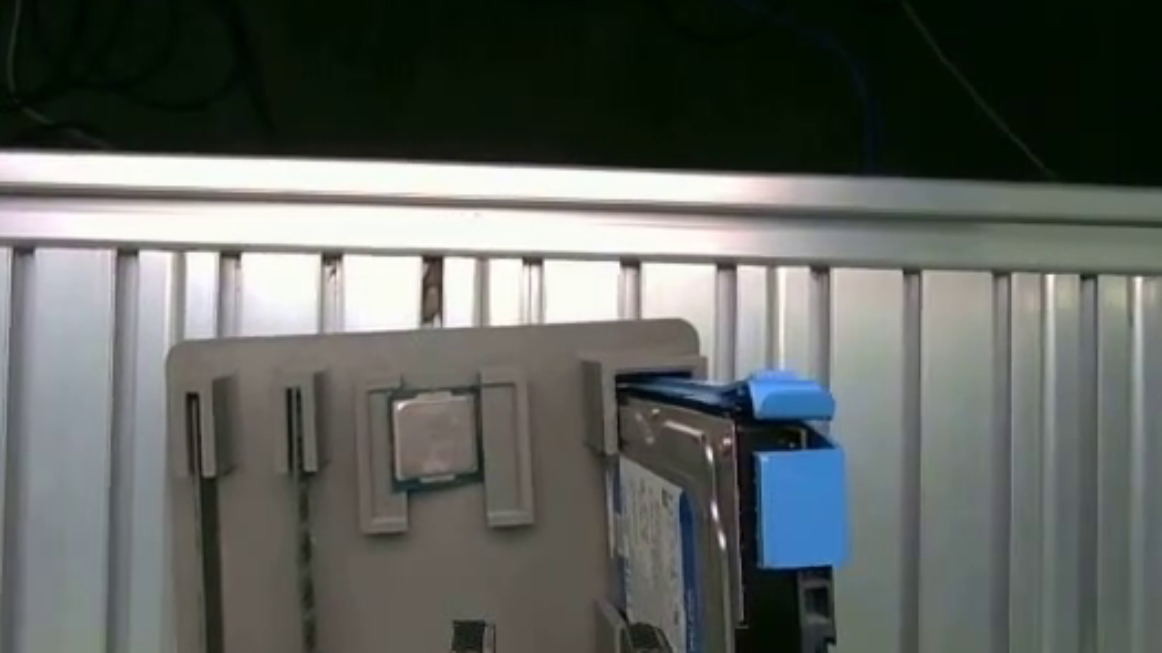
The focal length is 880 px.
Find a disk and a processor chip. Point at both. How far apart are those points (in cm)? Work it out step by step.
Disk: pixel (680, 543), depth ≈ 23.8 cm
Processor chip: pixel (437, 434), depth ≈ 33.2 cm
Offset across the image ≈ 7.7 cm
Depth offset = 33.2 - 23.8 = 9.4 cm
Distance = √(offset across the image² + depth offset²) = √(7.7² + 9.4²) = 12.2 cm
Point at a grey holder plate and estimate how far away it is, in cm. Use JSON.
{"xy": [260, 554], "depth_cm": 33.4}
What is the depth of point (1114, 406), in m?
0.37
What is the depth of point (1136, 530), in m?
0.37
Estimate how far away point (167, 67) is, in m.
1.18
